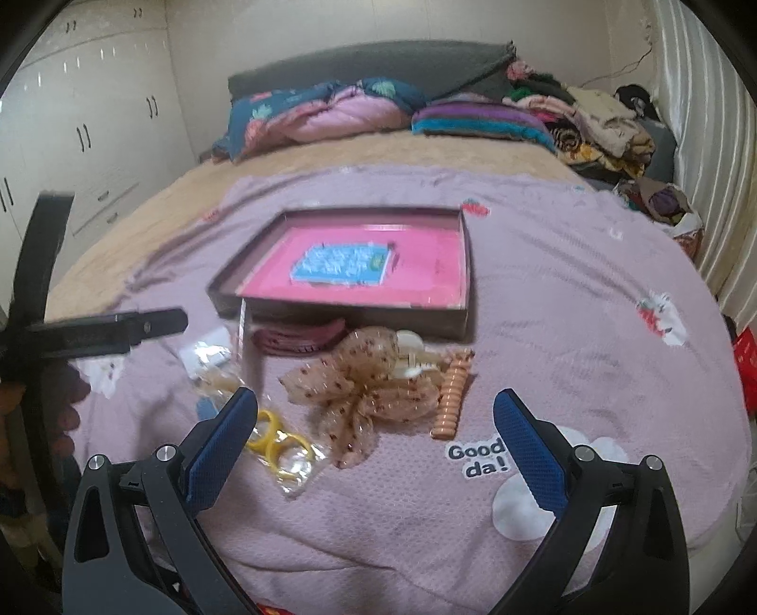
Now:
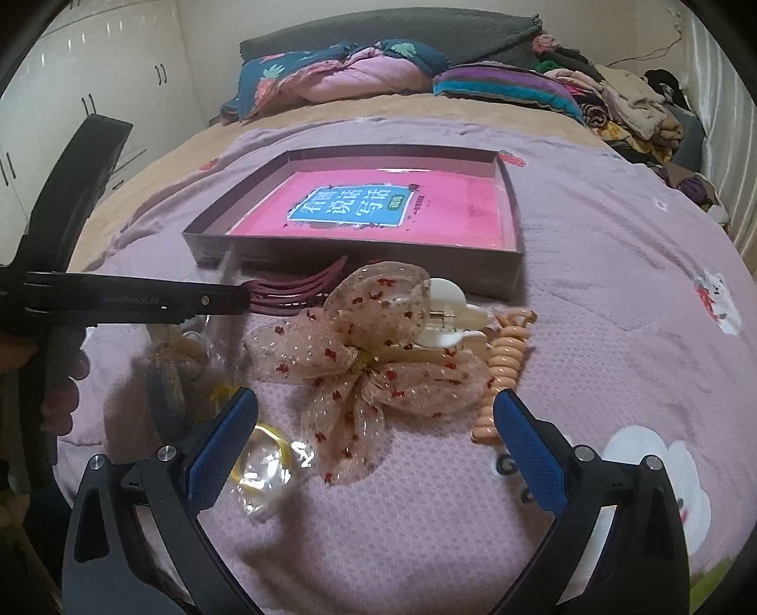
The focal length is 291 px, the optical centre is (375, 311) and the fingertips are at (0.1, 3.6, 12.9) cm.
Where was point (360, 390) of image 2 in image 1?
[356, 407]
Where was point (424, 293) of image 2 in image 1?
[393, 346]
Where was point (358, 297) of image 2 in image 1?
[353, 350]
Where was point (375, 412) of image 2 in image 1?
[366, 420]
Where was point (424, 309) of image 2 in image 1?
[394, 355]
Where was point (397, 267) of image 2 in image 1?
[377, 331]
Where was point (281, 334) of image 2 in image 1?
[305, 374]
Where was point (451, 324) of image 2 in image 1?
[414, 362]
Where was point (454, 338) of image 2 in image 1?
[416, 372]
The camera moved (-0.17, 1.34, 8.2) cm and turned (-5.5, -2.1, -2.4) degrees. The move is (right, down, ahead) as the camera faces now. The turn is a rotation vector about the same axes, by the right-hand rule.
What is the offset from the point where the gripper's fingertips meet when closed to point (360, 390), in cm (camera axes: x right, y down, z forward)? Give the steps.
Match in image 1: (356, 407)
Lens distortion: too large to triangulate
Estimated depth ≈ 13.3 cm
Right of the camera = (x - centre x) * depth / focal length = (360 - 375) * 13.3 / 291 = -0.7 cm
Down from the camera = (y - centre y) * depth / focal length = (390 - 311) * 13.3 / 291 = 3.6 cm
From the fingertips = (right, down, depth) - fingertips = (-0.7, 3.6, 13.3) - (0.1, 3.6, 12.9) = (-0.8, 0.0, 0.4) cm
Between the fingers? yes
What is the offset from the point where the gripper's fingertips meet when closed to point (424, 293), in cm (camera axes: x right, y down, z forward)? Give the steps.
Match in image 1: (393, 346)
Lens distortion: small
Corrected for the turn = (393, 346) rotated by (5.5, 2.1, 2.4) degrees = (403, 319)
Shift in y = 319 - 293 = 26 px
Pixels from centre = 319 - 311 = 8 px
Depth = (focal length * move down - pixels from centre * move ahead) / shift = (291 * 1.34 - 8 * 8.2) / 26 = (389.94 - 65.6) / 26 = 324.34 / 26 = 12.5 cm
Right of the camera = (x - centre x) * depth / focal length = (424 - 375) * 12.5 / 291 = 2.1 cm
Down from the camera = (y - centre y) * depth / focal length = (293 - 311) * 12.5 / 291 = -0.8 cm
From the fingertips = (right, down, depth) - fingertips = (2.1, -0.8, 12.5) - (0.1, 3.6, 12.9) = (2.0, -4.4, -0.4) cm
Between the fingers? no
